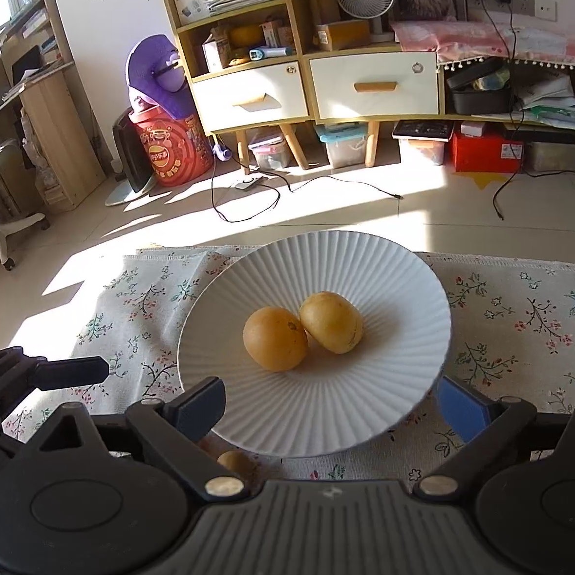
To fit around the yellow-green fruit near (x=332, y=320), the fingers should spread 5cm.
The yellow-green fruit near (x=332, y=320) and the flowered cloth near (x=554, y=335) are 19cm apart.
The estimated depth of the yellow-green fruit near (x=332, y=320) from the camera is 26cm.
